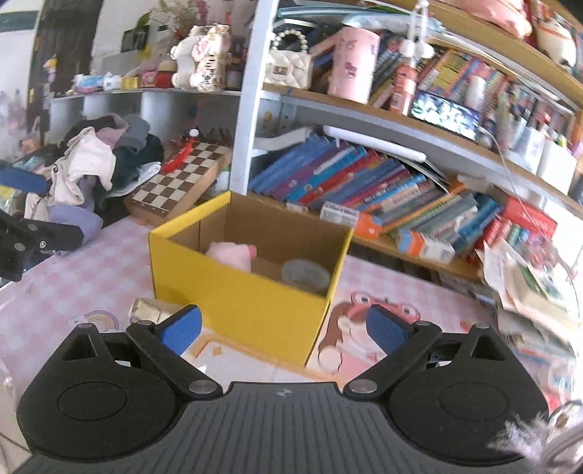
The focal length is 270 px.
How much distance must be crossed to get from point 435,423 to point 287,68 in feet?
2.022

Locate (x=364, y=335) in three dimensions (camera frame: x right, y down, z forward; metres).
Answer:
(0.126, 0.143, 0.389)

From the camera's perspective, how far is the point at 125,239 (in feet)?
1.624

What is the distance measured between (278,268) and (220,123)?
0.643m

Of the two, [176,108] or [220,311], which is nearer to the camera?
[220,311]

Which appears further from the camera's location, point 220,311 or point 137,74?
point 137,74

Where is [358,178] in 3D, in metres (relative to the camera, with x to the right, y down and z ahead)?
(0.181, -0.153, 0.616)

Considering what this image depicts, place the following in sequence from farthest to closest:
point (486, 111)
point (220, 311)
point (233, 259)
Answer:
1. point (486, 111)
2. point (233, 259)
3. point (220, 311)

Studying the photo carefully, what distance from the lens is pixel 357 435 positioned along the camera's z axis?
4.1 centimetres

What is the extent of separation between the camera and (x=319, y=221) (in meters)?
0.457

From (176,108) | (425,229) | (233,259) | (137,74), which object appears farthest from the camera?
(176,108)

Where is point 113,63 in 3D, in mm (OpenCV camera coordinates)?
(-770, -817, 865)

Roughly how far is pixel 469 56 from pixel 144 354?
28.68 inches

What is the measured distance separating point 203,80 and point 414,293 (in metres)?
0.661

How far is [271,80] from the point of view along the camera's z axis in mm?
524

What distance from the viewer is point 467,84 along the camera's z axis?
42.7 cm

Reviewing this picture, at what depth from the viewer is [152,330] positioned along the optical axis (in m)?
0.091

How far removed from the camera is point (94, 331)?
7.4 cm

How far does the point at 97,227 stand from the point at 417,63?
75.9 centimetres

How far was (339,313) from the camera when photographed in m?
0.429

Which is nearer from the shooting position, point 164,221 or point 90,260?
point 90,260

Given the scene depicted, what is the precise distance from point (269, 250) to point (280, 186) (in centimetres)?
24.1

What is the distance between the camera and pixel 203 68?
51.3 cm
